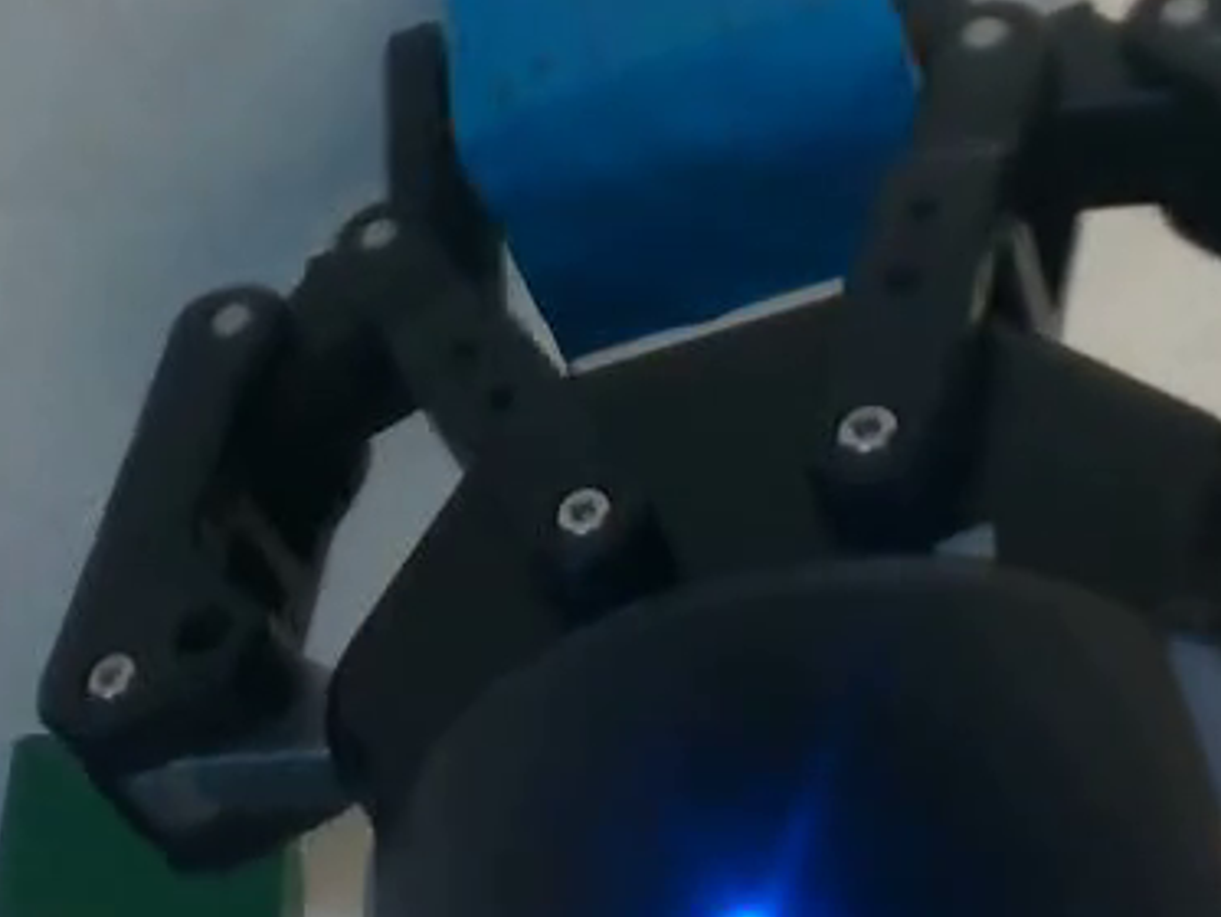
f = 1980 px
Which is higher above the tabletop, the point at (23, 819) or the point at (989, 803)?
It's the point at (989, 803).
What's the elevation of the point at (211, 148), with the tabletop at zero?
Its height is 0.000 metres.
